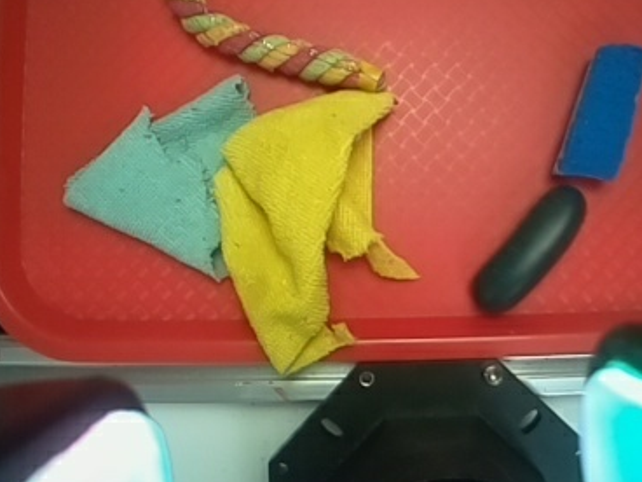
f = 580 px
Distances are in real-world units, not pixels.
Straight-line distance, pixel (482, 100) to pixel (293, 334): 0.149 meters.
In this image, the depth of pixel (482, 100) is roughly 0.284 meters.
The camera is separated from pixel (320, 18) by 0.293 meters.
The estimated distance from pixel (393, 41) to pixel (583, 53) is 0.099 meters.
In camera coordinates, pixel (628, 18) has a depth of 0.277 meters.
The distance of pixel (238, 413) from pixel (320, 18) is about 0.204 meters.
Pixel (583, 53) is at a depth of 0.279 meters.
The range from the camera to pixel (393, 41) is 0.289 meters.
